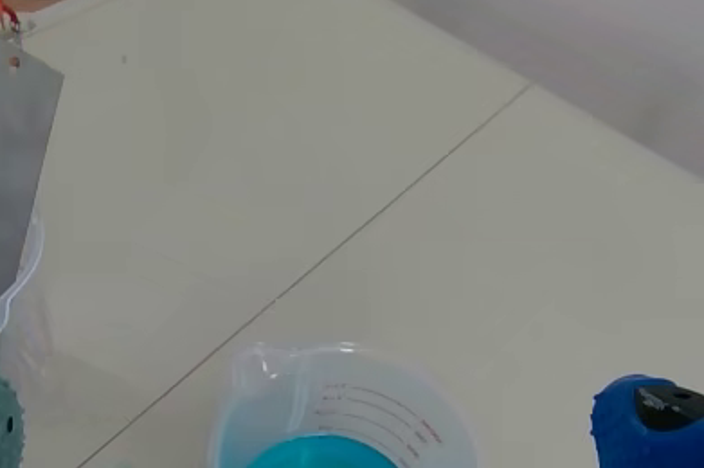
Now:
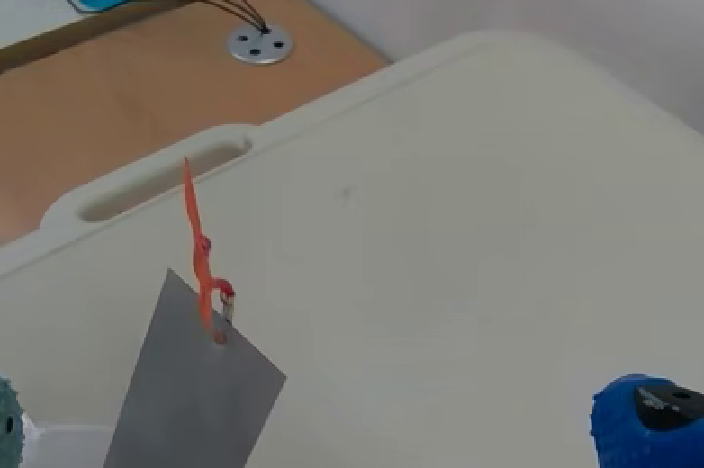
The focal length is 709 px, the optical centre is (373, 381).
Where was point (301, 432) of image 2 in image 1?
[103, 226]
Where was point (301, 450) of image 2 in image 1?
[105, 238]
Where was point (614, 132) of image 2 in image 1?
[342, 9]
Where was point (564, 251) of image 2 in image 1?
[305, 93]
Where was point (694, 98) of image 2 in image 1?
out of view
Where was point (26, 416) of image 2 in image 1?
out of view
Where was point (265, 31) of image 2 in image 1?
out of view
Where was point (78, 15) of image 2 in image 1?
out of view
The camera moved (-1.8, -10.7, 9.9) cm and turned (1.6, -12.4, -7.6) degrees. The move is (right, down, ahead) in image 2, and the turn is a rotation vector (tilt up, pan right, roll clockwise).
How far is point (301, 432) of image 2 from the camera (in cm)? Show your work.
Match in image 1: (103, 226)
Lens distortion: small
Without the rotation = (103, 226) rotated by (-1.6, 12.4, 7.6) degrees = (288, 232)
Shift in y = 232 - 432 = -200 px
Pixels from centre = 232 - 381 = -149 px
Depth = (focal length · move down - pixels from centre · move ahead) / shift = (709 · (-10.7) - (-149) · 9.9) / (-200) = (-7586.3 - (-1475.1)) / (-200) = -6111.2 / (-200) = 30.6 cm
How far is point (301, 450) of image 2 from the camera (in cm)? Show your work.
Match in image 1: (105, 238)
Lens distortion: small
Without the rotation = (105, 238) rotated by (-1.6, 12.4, 7.6) degrees = (288, 243)
Shift in y = 243 - 450 = -207 px
Pixels from centre = 243 - 381 = -138 px
Depth = (focal length · move down - pixels from centre · move ahead) / shift = (709 · (-10.7) - (-138) · 9.9) / (-207) = (-7586.3 - (-1366.2)) / (-207) = -6220.1 / (-207) = 30.0 cm
